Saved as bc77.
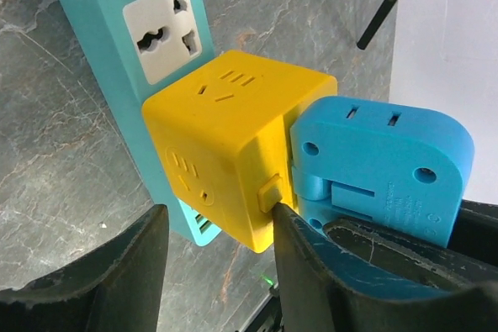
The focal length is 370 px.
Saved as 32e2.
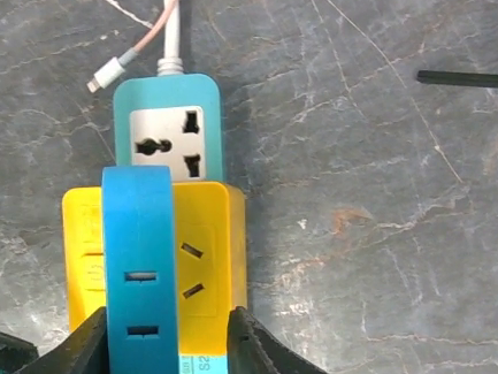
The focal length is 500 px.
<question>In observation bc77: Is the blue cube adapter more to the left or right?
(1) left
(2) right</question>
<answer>(2) right</answer>
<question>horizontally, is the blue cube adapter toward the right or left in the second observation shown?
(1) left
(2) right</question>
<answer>(1) left</answer>
